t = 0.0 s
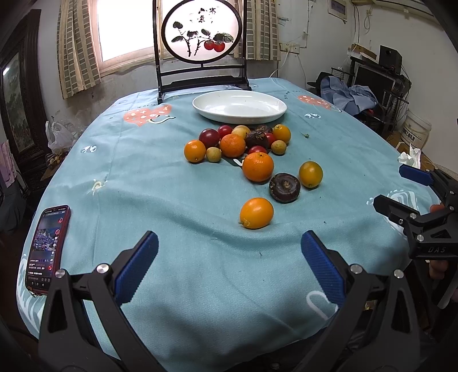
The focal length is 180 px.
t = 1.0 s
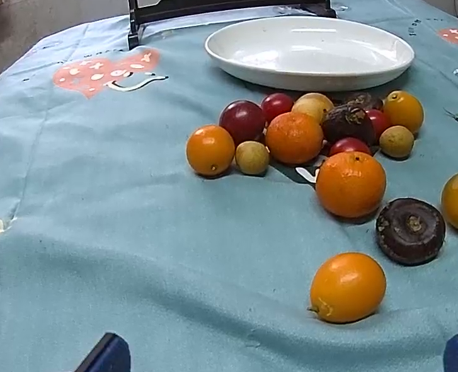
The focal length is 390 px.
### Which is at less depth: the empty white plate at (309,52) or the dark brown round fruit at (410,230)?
the dark brown round fruit

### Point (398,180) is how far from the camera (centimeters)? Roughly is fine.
about 27 cm

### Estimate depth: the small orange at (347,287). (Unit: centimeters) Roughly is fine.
about 17 cm

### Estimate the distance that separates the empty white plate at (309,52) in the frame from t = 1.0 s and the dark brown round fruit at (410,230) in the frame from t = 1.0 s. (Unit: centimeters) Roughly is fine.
about 35 cm

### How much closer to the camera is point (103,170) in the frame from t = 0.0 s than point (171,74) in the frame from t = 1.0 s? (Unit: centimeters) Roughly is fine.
19 cm

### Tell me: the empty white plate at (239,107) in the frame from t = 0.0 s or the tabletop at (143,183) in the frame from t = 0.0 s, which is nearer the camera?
the tabletop

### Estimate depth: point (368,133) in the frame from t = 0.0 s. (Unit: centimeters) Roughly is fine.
about 40 cm

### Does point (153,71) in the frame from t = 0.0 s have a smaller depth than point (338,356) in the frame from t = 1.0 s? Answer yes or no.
no

